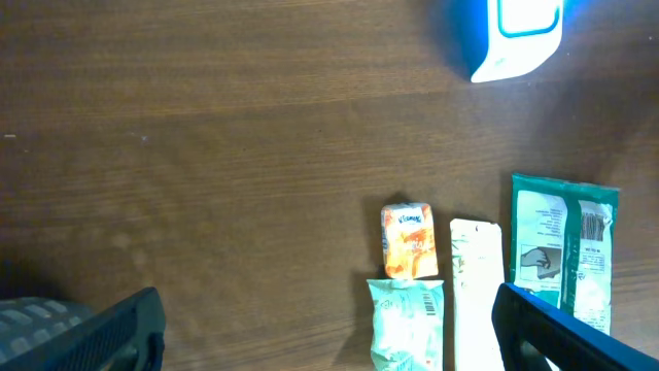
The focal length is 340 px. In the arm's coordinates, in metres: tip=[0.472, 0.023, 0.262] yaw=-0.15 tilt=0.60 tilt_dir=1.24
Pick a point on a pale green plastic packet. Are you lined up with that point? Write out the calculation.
Pale green plastic packet: at (408, 300)
Going straight down, the gripper lands at: (298, 250)
Gap right in the image: about 0.113 m
Gap up in the image: about -0.050 m
Image right, in the arm's axes = (cos(yaw), sin(yaw)) = (cos(-0.15), sin(-0.15)) = (0.989, -0.149)
Image up, in the arm's axes = (-sin(yaw), cos(yaw)) = (0.149, 0.989)
Move = gap right * image right + gap up * image up = 0.113 * (0.989, -0.149) + (-0.050) * (0.149, 0.989) = (0.104, -0.066) m
Goal = tip + move = (0.472, 0.023) + (0.104, -0.066) = (0.576, -0.043) m
Length of the move = sqrt(0.104^2 + (-0.066)^2) = 0.123 m
Lined up (within 0.02 m)? 0.123 >= 0.02, so no
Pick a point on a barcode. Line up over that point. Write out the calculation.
Barcode: at (591, 220)
Going straight down, the gripper lands at: (298, 250)
Gap right in the image: about 0.345 m
Gap up in the image: about 0.036 m
Image right, in the arm's axes = (cos(yaw), sin(yaw)) = (cos(-0.15), sin(-0.15)) = (0.989, -0.149)
Image up, in the arm's axes = (-sin(yaw), cos(yaw)) = (0.149, 0.989)
Move = gap right * image right + gap up * image up = 0.345 * (0.989, -0.149) + 0.036 * (0.149, 0.989) = (0.347, -0.016) m
Goal = tip + move = (0.472, 0.023) + (0.347, -0.016) = (0.819, 0.007) m
Length of the move = sqrt(0.347^2 + (-0.016)^2) = 0.347 m
Lined up to begin with (within 0.02 m)? 0.347 >= 0.02, so no
